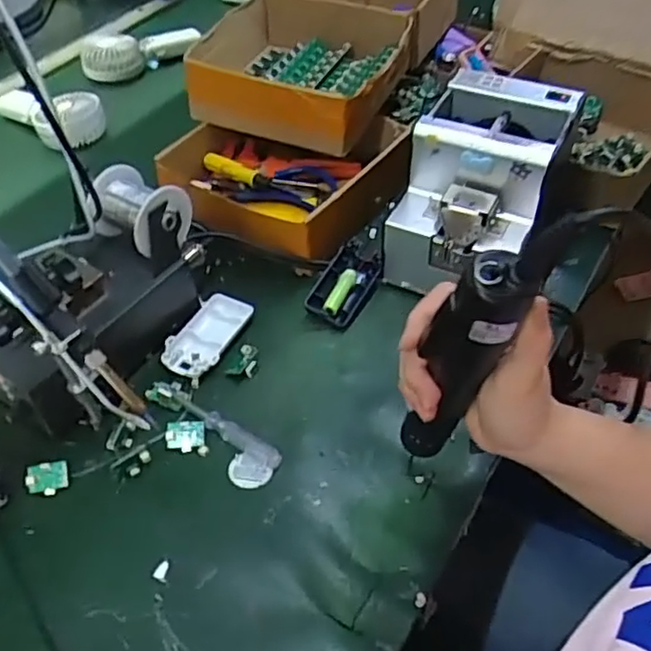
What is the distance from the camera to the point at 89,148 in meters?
0.877

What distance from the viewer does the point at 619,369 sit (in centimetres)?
96.7

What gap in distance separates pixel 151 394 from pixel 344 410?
0.168 meters

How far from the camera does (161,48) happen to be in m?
1.005

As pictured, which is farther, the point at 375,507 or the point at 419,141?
the point at 419,141

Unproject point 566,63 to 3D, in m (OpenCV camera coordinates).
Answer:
(0.300, -0.327, 0.824)

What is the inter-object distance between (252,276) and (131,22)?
0.691 meters

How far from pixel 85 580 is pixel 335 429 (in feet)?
0.711

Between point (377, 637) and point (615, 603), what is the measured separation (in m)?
0.160

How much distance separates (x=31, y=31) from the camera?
3.946 ft

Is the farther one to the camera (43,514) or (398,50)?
(398,50)

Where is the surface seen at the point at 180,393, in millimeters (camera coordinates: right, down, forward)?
(-127, 60, 576)

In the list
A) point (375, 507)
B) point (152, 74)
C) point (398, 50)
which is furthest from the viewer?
point (152, 74)

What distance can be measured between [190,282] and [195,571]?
0.264m

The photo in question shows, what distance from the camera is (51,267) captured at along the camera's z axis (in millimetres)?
439

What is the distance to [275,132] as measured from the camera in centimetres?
70.8

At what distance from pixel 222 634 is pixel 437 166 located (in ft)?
1.392

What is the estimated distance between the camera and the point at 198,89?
0.699 metres

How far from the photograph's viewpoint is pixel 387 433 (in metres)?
0.545

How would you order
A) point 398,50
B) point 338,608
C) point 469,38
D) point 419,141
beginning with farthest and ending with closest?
point 469,38 > point 398,50 > point 419,141 > point 338,608

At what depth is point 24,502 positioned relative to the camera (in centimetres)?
51.3

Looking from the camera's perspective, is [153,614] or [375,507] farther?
[375,507]

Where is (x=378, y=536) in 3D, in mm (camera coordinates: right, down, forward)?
(40, 156, 489)
